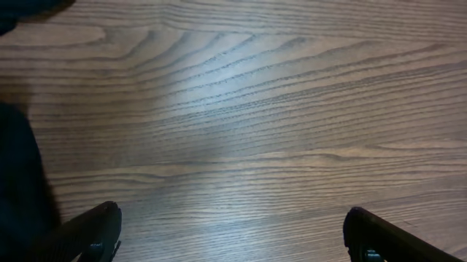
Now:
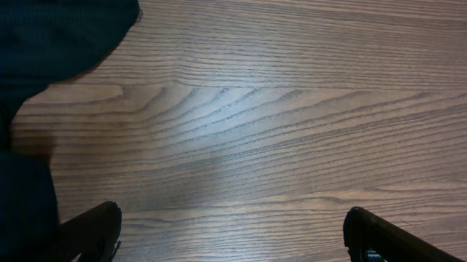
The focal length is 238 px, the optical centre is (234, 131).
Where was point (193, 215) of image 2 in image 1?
[187, 170]
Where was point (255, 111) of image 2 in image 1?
[254, 60]
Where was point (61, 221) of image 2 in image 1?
[47, 176]
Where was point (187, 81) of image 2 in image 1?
[178, 24]
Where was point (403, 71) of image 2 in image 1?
[417, 19]
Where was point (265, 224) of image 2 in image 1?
[262, 181]
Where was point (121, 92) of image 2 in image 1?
[103, 35]
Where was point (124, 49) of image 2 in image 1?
out of view
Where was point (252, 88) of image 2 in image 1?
[251, 34]
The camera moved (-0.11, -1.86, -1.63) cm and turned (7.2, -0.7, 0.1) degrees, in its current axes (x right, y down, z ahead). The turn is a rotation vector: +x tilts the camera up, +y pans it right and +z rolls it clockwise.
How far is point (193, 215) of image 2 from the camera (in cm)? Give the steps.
In image 1: (187, 170)
Lens distortion: small
With the camera's turn undone = (187, 170) rotated by (-7.2, 0.7, -0.1) degrees = (189, 201)
Disparity in y = 201 − 215 = -14 px
Pixels from centre = 201 − 131 = 70 px
Depth = (focal length × move down − pixels from centre × move ahead) ÷ disparity = (238 × (-1.86) − 70 × (-1.63)) ÷ (-14) = (-442.68 − (-114.1)) ÷ (-14) = -328.58 ÷ (-14) = 23.5 cm
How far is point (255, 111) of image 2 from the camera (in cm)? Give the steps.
In image 1: (254, 60)
Lens distortion: small
With the camera's turn undone = (254, 60) rotated by (-7.2, 0.7, -0.1) degrees = (256, 91)
Disparity in y = 91 − 111 = -20 px
Pixels from centre = 91 − 131 = -40 px
Depth = (focal length × move down − pixels from centre × move ahead) ÷ disparity = (238 × (-1.86) − (-40) × (-1.63)) ÷ (-20) = (-442.68 − 65.2) ÷ (-20) = -507.88 ÷ (-20) = 25.4 cm
